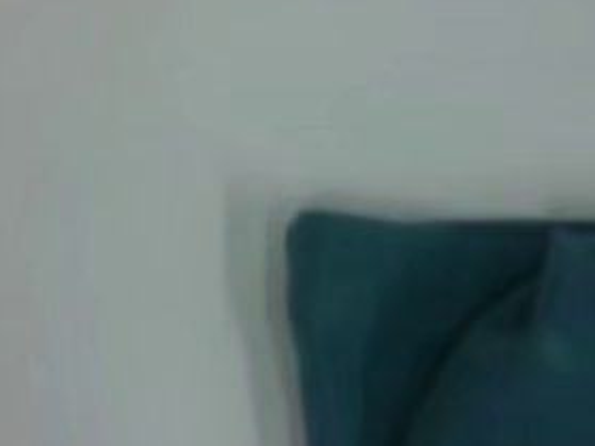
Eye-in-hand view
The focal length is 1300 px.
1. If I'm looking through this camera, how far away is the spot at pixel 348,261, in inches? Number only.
8.5
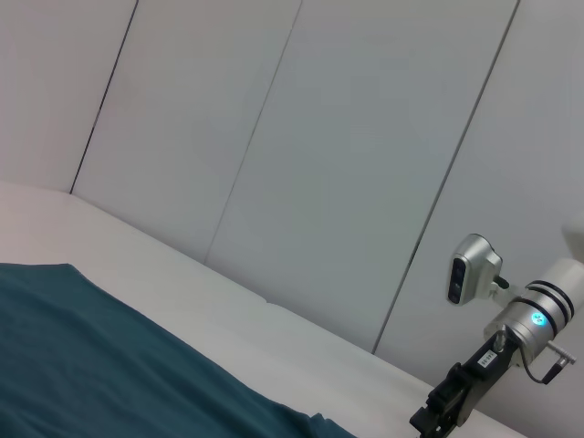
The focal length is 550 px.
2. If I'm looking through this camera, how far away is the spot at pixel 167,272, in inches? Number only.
36.4
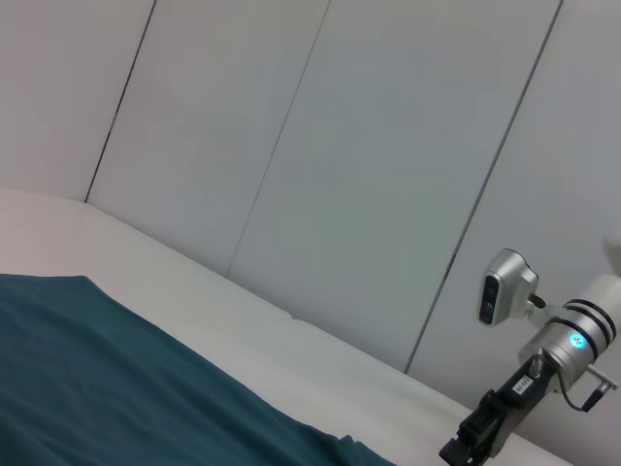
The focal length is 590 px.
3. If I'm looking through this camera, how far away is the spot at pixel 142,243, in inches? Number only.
42.8
